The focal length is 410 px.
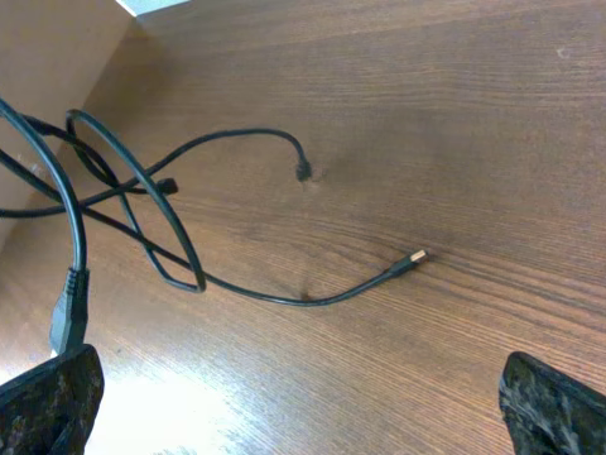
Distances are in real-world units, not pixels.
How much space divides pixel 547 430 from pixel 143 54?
0.919m

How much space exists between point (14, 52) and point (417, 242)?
0.864 meters

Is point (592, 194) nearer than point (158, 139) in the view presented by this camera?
Yes

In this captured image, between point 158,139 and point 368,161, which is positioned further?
point 158,139

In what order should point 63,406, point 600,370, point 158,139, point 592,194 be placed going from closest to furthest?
point 63,406, point 600,370, point 592,194, point 158,139

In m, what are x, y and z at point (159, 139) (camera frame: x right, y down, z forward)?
(-0.229, -0.140, 0.653)

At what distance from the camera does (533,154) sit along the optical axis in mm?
319

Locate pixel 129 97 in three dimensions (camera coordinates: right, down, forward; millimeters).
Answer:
(-333, -248, 783)

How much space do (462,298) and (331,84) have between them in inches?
11.62

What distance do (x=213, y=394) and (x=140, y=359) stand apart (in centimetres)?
12.8

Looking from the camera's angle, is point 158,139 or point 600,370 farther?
point 158,139

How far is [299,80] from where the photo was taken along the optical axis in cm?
51.7

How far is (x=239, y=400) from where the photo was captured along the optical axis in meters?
0.379

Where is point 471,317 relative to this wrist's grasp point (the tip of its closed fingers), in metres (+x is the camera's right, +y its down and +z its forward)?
(0.122, 0.031, 0.202)

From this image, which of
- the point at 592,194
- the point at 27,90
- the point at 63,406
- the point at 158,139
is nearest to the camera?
the point at 63,406

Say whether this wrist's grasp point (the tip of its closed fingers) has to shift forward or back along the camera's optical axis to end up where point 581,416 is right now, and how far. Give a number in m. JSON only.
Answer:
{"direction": "back", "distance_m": 0.025}

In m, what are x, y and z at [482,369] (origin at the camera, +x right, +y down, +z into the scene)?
(0.124, 0.098, 0.280)

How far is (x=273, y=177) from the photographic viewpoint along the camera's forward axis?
472mm

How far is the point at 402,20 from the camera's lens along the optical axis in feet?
1.505

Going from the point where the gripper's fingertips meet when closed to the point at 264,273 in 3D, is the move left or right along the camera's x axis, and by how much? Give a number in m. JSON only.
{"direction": "left", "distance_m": 0.040}

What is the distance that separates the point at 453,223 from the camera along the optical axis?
33.3 cm

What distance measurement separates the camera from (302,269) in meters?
0.398

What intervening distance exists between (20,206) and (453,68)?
0.864 m

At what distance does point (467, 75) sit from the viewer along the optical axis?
1.254 feet

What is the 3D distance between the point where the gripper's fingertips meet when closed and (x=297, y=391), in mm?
277

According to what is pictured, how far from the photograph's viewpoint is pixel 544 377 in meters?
0.080

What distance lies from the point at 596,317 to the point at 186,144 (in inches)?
19.55
